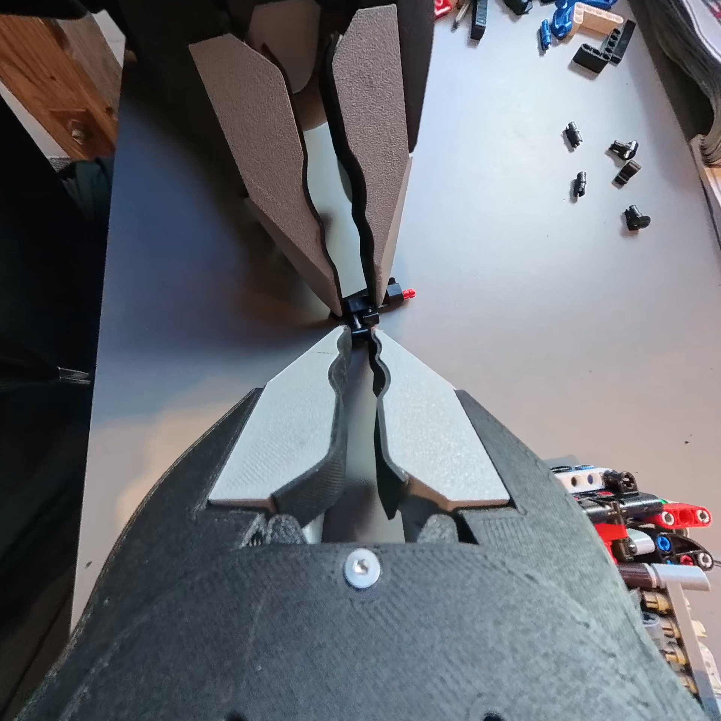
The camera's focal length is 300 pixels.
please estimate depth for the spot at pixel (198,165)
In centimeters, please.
16.9

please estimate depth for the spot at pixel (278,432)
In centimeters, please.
8.0

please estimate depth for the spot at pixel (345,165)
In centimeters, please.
12.2

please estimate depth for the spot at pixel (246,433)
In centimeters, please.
8.0

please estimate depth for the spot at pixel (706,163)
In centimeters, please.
20.8

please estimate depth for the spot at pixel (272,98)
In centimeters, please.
9.9

